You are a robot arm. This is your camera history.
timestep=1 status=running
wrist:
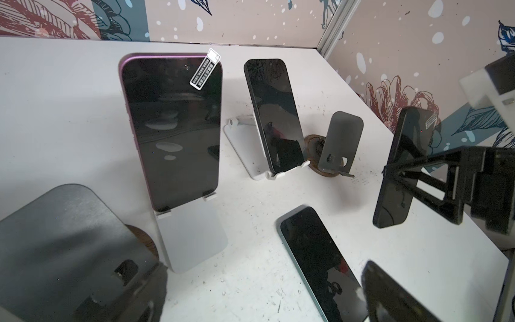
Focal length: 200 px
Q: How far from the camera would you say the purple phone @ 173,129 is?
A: 0.168 m
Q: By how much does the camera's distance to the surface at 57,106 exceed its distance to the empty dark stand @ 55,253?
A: 0.144 m
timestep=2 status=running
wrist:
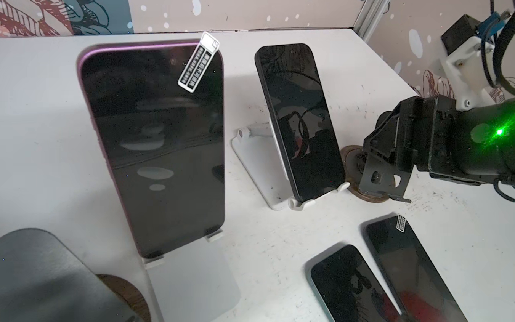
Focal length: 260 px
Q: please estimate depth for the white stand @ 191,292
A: 0.222 m
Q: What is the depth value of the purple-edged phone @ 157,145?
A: 0.156 m
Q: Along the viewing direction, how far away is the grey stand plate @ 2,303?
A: 0.129 m
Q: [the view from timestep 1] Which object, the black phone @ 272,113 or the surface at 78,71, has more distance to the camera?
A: The surface at 78,71
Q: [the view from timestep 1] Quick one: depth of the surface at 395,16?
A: 0.528 m
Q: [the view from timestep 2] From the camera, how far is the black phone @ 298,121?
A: 0.261 m
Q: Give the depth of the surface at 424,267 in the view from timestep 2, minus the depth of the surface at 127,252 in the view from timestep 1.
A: 0.125 m
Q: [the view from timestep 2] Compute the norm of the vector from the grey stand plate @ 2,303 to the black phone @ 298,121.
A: 0.238 m
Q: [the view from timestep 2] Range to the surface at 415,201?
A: 0.365 m
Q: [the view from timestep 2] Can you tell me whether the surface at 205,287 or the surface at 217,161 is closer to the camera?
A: The surface at 217,161
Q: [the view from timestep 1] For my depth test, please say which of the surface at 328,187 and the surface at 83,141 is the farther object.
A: The surface at 328,187
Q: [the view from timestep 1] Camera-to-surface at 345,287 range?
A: 0.271 m
